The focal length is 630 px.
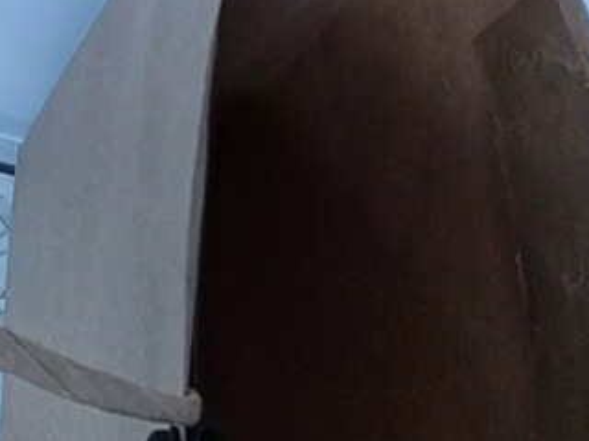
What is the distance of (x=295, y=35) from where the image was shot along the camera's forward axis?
276 mm

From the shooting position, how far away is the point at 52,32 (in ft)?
1.113

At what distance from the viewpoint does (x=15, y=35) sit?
13.44 inches

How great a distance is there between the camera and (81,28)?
1.107 ft
